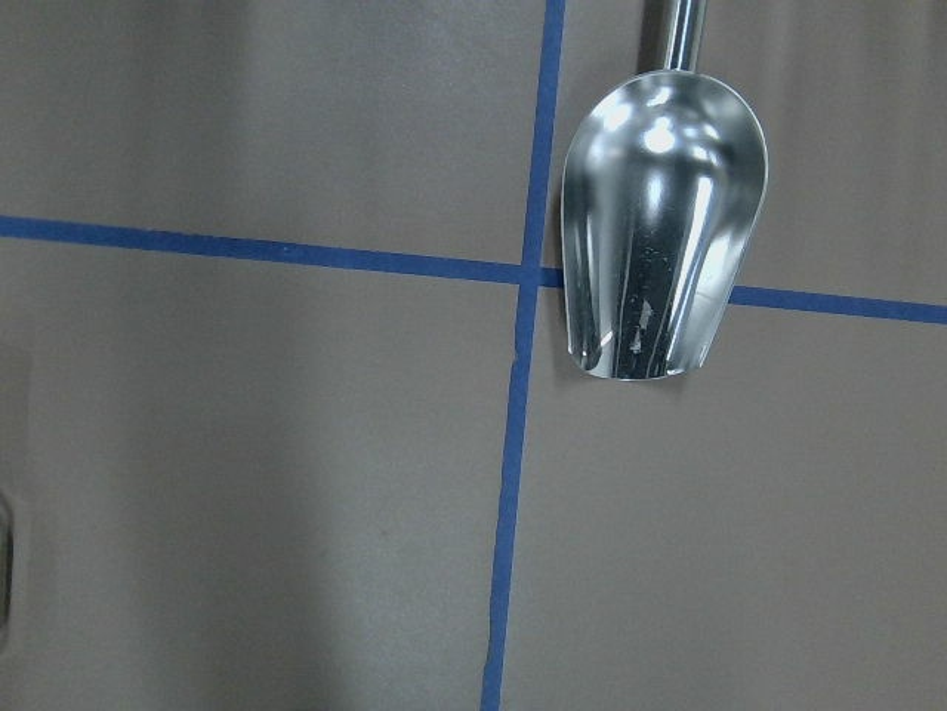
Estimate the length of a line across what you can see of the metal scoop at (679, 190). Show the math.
Physical size ≈ 9.5 cm
Edge pixels: (561, 190), (765, 190)
Size in the image = 765 - 561 = 204 px
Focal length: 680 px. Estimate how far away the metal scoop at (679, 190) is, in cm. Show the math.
Depth = focal length * physical size / size in the image = 680 * 9.5 / 204 = 31.7 cm
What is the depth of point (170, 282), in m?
0.334
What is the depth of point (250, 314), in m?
0.339
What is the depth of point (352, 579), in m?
0.351
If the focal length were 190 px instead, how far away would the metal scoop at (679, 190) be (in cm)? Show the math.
Depth = focal length * physical size / size in the image = 190 * 9.5 / 204 = 8.8 cm
